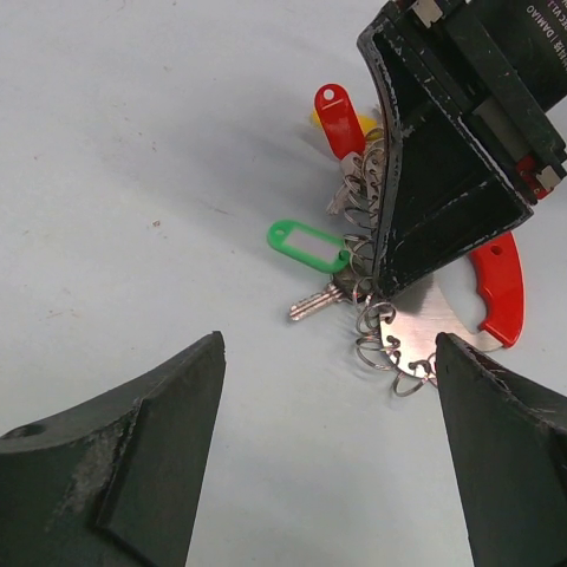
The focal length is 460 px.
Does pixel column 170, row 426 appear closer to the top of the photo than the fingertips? No.
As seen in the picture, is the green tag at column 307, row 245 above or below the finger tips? In the picture, the green tag at column 307, row 245 is above the finger tips.
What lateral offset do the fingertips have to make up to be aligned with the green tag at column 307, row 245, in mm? It comes to 13 mm to the left.
